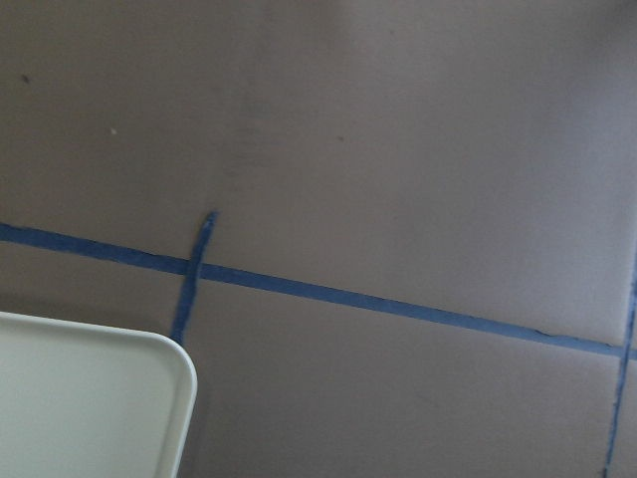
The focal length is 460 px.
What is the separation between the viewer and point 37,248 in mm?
262

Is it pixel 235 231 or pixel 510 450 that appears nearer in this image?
pixel 235 231

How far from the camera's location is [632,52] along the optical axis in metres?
0.44

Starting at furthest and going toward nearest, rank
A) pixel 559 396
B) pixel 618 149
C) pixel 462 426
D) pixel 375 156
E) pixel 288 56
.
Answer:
pixel 618 149 > pixel 559 396 > pixel 462 426 > pixel 375 156 > pixel 288 56

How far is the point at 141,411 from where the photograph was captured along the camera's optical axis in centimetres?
27.8

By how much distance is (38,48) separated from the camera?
264mm

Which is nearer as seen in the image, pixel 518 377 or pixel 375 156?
pixel 375 156

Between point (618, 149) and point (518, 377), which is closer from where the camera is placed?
point (518, 377)

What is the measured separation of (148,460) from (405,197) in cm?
24.6

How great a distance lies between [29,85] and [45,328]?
0.14m

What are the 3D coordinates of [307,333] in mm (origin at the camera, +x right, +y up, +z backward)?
(-8, -63, -319)

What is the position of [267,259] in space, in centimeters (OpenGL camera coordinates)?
(-3.5, -1.2, -31.0)

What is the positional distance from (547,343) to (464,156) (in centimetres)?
17.6

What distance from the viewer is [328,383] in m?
0.32

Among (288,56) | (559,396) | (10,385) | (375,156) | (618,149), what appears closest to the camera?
(10,385)

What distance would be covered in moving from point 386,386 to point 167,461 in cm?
15.6

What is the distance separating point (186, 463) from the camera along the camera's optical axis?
0.29 metres

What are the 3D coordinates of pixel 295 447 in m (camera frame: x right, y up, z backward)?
(-0.016, -0.140, -0.315)

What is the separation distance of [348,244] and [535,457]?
24.9cm

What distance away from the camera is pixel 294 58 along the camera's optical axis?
0.32 m

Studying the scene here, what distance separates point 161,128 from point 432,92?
20.4 cm

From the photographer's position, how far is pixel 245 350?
0.30 metres

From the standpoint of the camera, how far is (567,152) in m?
0.41
